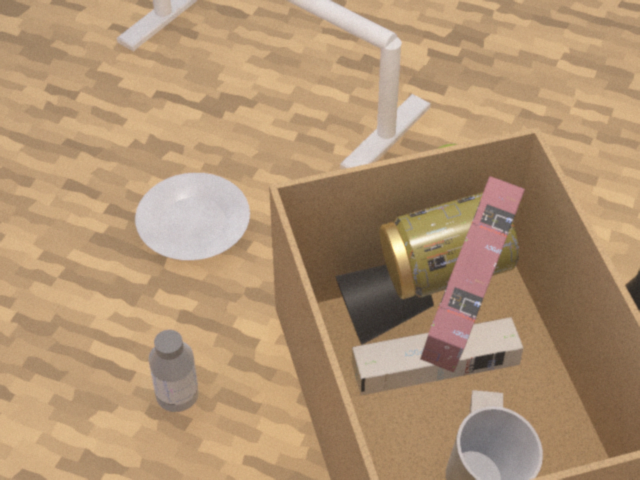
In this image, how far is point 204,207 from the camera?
62.27 inches

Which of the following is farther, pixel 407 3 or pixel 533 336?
pixel 407 3

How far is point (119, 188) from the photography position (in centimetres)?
160.7

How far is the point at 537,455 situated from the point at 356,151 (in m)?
0.514

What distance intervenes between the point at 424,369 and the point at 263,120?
45.7cm

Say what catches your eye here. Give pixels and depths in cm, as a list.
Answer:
- box (407, 367): 139.0 cm
- cup (377, 302): 137.5 cm

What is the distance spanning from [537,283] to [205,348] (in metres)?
0.389

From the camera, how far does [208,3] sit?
1831mm

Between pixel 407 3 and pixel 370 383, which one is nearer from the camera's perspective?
pixel 370 383

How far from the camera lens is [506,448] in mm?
1323

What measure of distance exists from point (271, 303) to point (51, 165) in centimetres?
36.3

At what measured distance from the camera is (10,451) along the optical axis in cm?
137.0

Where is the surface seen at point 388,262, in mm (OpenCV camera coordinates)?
(73, 24, 1360)

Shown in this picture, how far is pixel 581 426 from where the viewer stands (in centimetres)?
138.3

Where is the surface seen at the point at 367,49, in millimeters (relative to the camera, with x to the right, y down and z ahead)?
(66, -266, 1768)

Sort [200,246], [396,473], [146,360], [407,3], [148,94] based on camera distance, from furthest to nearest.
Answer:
1. [407,3]
2. [148,94]
3. [200,246]
4. [146,360]
5. [396,473]

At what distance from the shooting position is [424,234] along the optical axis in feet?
4.292

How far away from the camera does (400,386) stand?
1.411 m
